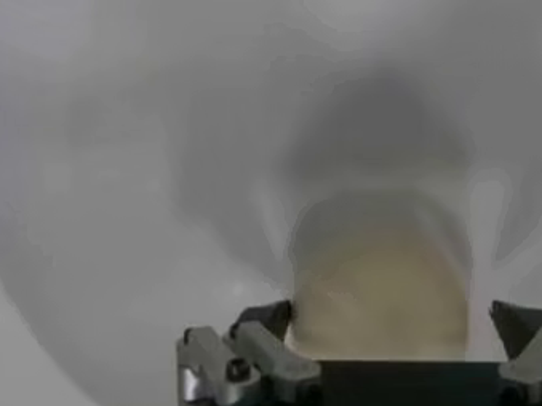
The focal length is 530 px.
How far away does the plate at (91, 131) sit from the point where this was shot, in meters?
0.248 m
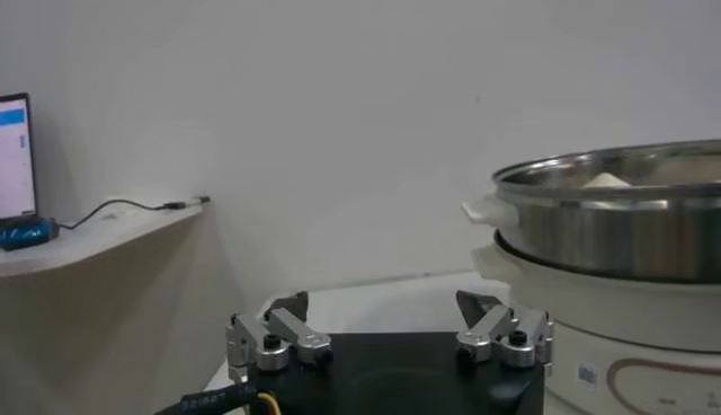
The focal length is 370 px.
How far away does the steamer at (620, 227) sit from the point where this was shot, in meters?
0.273 m
